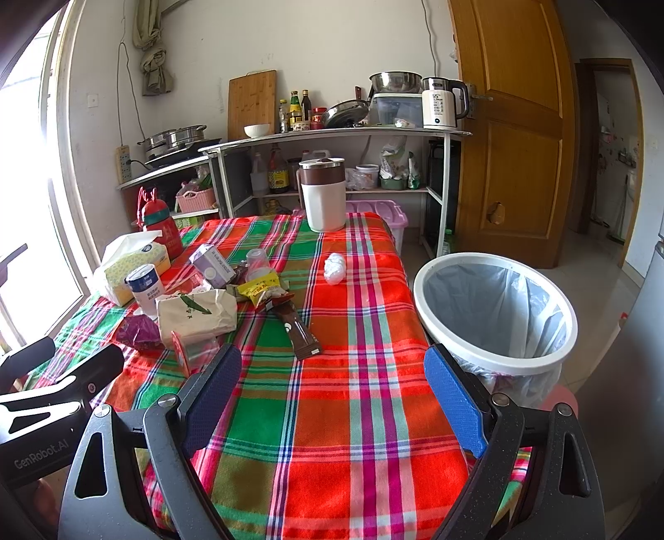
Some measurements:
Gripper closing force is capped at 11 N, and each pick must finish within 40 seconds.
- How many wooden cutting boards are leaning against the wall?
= There is one wooden cutting board against the wall.
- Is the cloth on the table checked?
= Yes, it's checked.
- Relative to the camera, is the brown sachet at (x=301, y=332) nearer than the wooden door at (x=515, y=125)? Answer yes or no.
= Yes.
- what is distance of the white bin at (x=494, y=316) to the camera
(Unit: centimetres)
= 36.7
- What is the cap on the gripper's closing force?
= 11 N
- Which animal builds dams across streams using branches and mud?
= Beavers build dams across streams with branches and mud.
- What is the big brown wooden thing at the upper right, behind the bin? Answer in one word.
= Door
